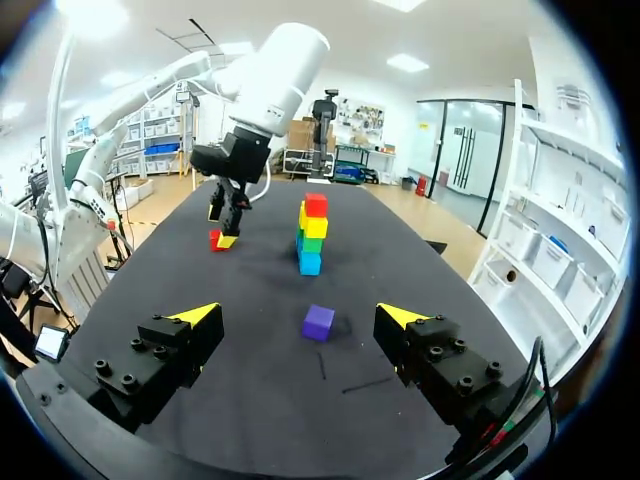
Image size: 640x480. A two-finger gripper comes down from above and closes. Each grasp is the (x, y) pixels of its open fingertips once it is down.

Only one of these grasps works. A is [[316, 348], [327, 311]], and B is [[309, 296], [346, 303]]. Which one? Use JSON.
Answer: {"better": "A", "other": "misses"}

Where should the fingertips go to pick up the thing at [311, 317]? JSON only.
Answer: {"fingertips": [[297, 320], [338, 333]]}

